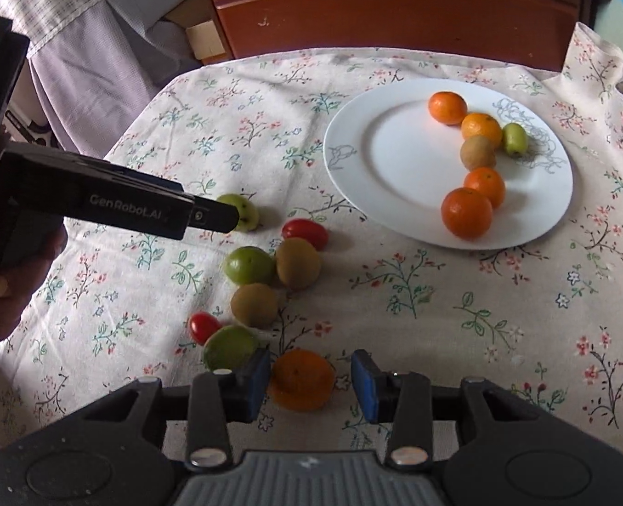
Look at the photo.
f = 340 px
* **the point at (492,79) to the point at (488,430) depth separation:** 25.0 centimetres.
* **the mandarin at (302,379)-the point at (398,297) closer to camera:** The mandarin at (302,379).
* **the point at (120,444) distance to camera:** 5.2 centimetres.
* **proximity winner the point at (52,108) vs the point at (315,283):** The point at (315,283).
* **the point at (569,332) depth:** 15.6 centimetres.
